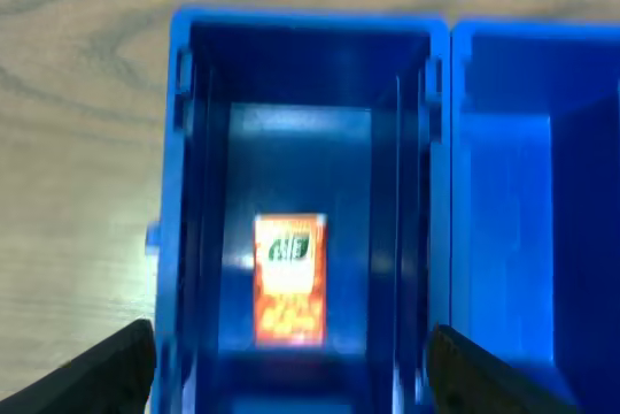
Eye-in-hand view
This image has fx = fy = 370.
How much approach distance remains between the fingertips and the orange box located at (289, 235) in inches?
3.2
Tell me if the tool tip is pointed at the orange box located at (289, 235) with no more than 1.5 inches of miss. Reply YES or NO.
YES
